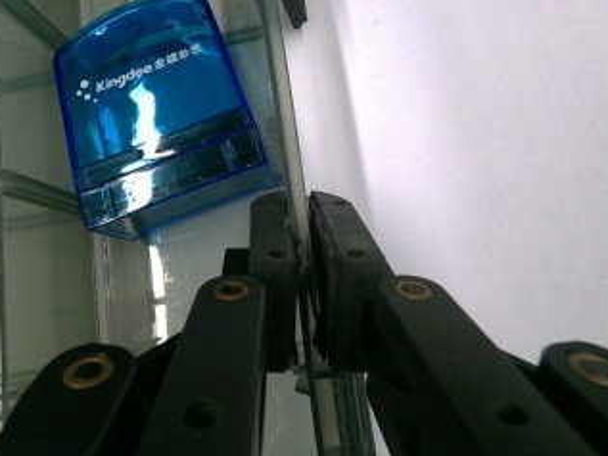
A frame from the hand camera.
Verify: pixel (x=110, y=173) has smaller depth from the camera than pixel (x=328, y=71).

Yes.

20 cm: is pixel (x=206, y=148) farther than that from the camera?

No.

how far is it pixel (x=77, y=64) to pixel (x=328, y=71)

7.2 cm.

